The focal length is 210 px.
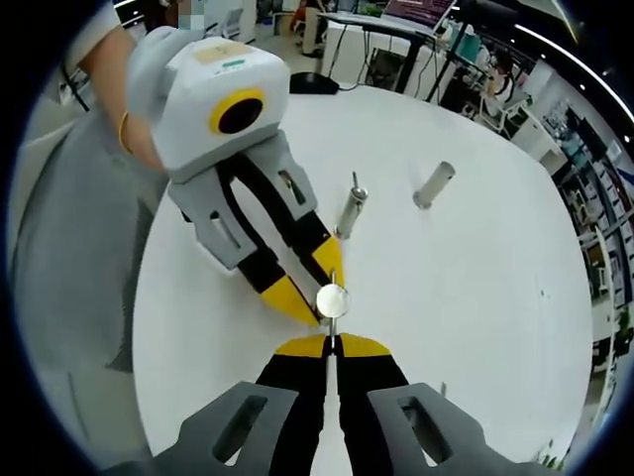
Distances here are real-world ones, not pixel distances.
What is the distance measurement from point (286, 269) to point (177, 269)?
0.370 ft

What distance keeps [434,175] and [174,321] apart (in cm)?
30.3

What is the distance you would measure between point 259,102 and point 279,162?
0.06 m

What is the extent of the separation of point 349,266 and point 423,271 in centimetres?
8.1

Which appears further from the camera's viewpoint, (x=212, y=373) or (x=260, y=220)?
(x=260, y=220)

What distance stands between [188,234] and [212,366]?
13.2 centimetres

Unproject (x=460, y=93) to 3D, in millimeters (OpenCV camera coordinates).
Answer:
(1331, -1484, 1383)

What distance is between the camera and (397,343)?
16.8cm

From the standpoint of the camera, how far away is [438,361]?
16.3cm

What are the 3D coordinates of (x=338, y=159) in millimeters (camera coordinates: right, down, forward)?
(14, -106, 254)

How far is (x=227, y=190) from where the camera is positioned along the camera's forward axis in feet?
0.38

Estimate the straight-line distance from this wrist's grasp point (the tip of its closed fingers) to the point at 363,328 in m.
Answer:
0.06

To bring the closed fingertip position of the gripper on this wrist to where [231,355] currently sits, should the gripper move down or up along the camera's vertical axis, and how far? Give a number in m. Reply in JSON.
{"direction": "down", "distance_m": 0.034}

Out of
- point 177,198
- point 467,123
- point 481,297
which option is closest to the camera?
point 177,198

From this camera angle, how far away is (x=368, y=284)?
190mm

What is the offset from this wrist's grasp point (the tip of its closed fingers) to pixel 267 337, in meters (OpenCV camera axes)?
(-0.054, 0.018, 0.033)

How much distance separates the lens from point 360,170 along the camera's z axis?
25.0cm

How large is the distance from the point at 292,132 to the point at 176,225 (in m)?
0.20

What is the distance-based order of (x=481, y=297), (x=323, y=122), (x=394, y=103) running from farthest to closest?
(x=394, y=103) > (x=323, y=122) > (x=481, y=297)

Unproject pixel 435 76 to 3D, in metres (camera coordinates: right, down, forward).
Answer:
(0.951, -1.451, 1.226)

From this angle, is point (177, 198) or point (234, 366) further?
point (234, 366)

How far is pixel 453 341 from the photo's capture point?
17.3 centimetres

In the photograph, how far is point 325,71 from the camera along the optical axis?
1.54 metres

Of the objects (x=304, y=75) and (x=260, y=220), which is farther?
(x=304, y=75)

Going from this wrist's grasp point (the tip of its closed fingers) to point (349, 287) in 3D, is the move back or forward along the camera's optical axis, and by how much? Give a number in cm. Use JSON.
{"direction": "forward", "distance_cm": 6.1}

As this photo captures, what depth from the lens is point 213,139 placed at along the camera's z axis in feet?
0.26

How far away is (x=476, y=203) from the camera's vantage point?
0.868ft
